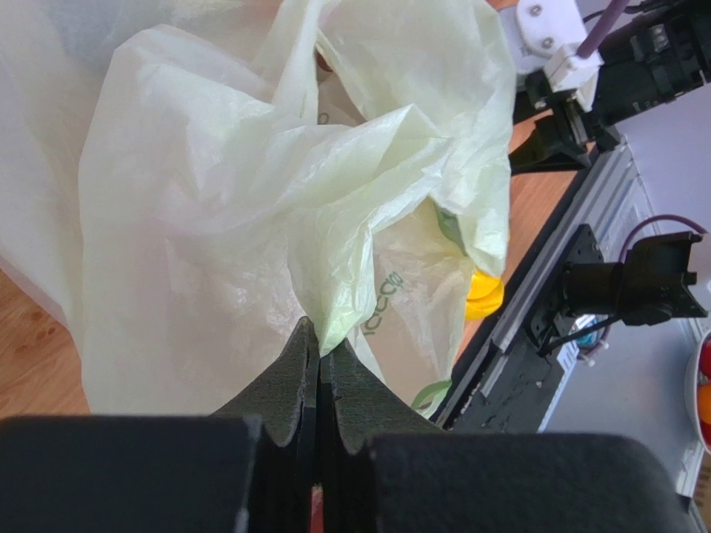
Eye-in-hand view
Operator: So how far away from us is the surface at <341, 283> in this picture? Answer in centimetres.
Robot: Approx. 12 centimetres
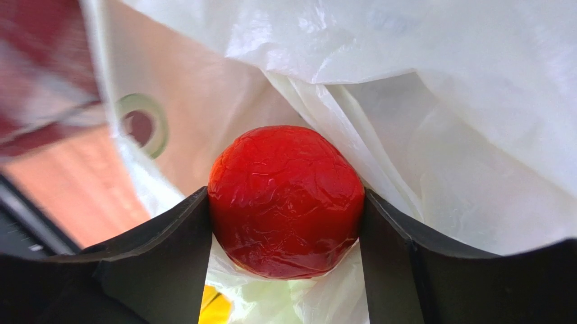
Operator: So how far away from us is the surface at <47, 119> in this picture? Answer in centimetres.
Robot: Approx. 19 centimetres
